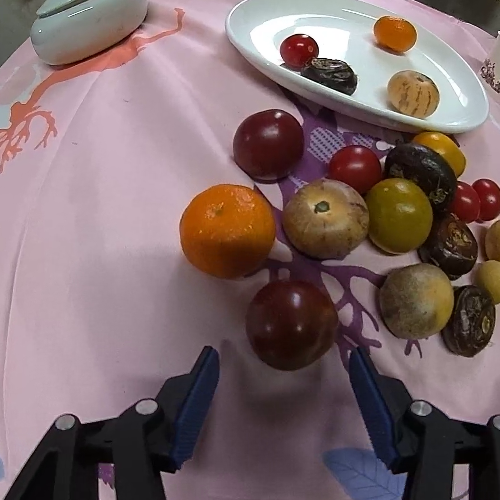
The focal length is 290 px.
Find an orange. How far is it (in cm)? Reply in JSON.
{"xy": [226, 223], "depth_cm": 12.1}
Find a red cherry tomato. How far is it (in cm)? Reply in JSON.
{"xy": [355, 165], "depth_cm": 15.0}
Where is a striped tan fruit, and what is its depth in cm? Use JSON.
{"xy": [413, 93], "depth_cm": 16.2}
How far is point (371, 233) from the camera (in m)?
0.147
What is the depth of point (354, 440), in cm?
13.0
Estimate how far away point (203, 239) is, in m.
0.120
